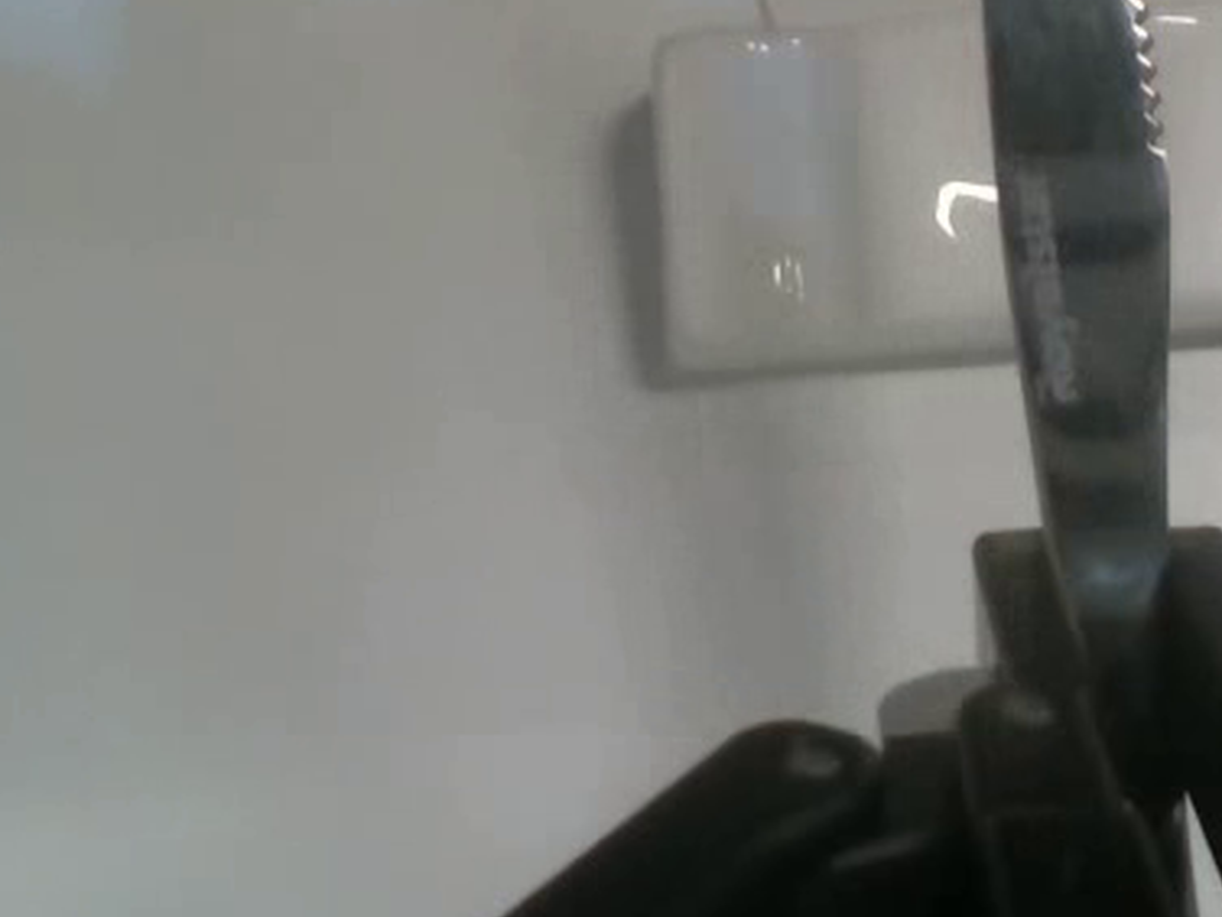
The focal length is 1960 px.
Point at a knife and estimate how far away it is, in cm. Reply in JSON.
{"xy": [1067, 43], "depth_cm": 16.2}
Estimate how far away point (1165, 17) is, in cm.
26.7
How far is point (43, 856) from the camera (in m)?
0.260
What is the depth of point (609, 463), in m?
0.272
